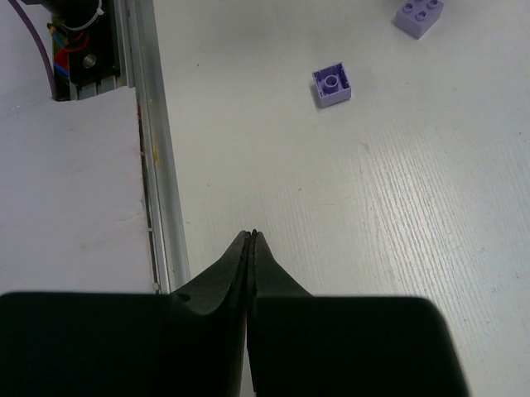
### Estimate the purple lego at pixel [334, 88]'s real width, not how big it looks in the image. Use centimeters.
Best guess: 3.3 cm.

